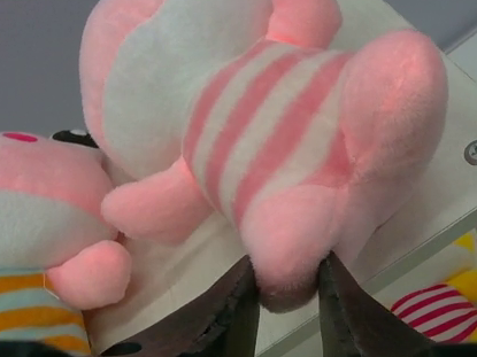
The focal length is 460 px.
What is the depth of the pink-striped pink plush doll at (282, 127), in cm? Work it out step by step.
True span: about 14.6 cm
Endpoints: (86, 25), (409, 194)
Span in pixels = sqrt((409 - 86)^2 + (194 - 25)^2) = 365 px
Depth = focal length * true span / span in pixels = 460 * 14.6 / 365 = 18.4 cm
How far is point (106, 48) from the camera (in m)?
0.18
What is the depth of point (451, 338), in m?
0.36
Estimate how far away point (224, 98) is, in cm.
16.7
